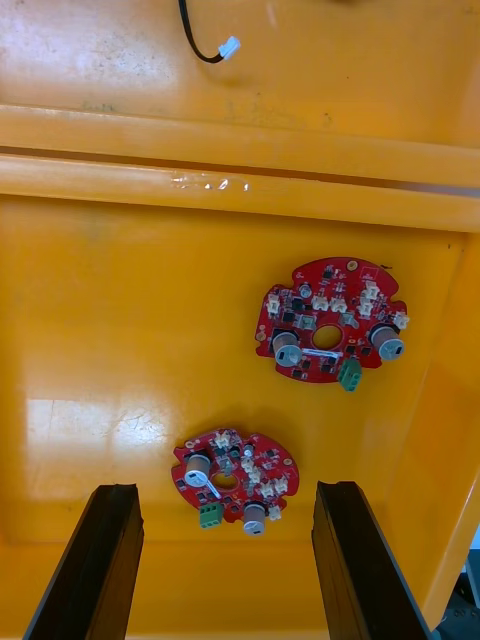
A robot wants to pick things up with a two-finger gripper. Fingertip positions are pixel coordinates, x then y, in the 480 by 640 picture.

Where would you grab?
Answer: [[283, 368], [332, 239]]

